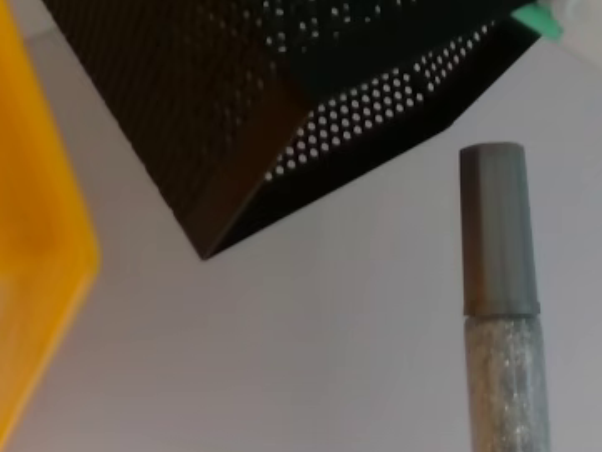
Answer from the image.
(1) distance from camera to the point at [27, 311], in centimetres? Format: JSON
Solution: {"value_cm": 11.4}
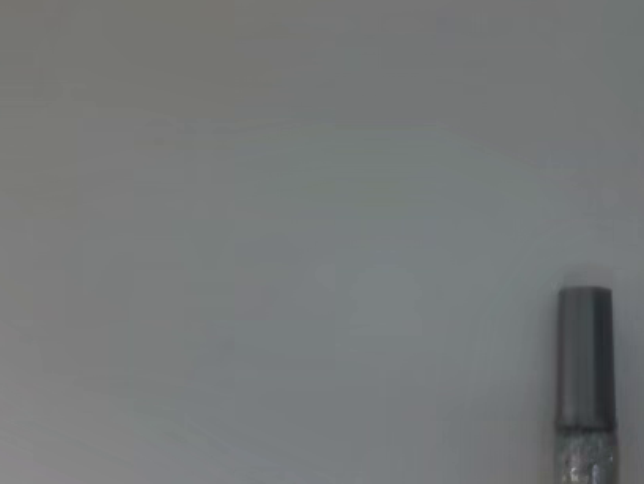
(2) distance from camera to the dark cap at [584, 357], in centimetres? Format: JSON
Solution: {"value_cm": 22.0}
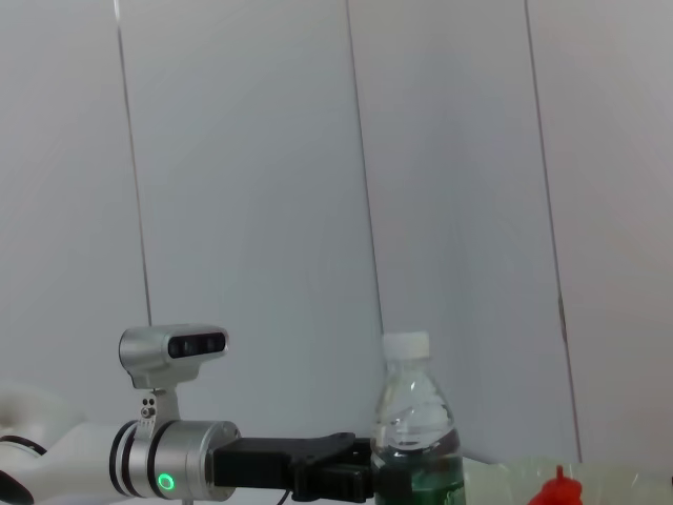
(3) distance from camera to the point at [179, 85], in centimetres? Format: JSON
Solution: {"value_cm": 91.8}
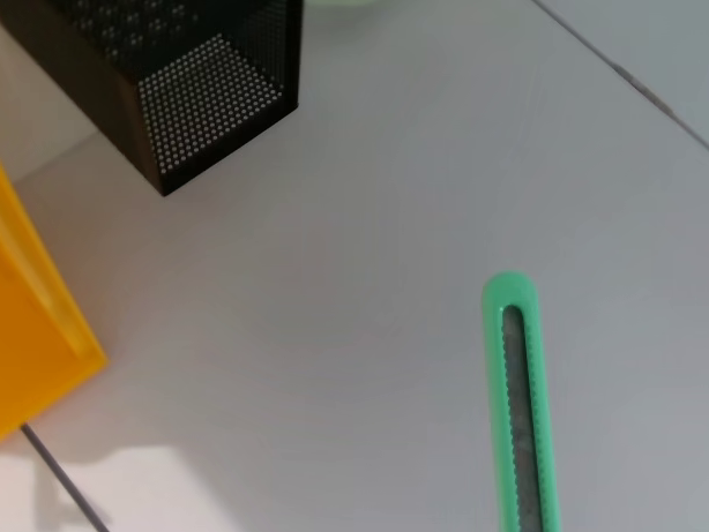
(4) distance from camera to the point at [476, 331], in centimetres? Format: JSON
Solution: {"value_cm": 37.2}
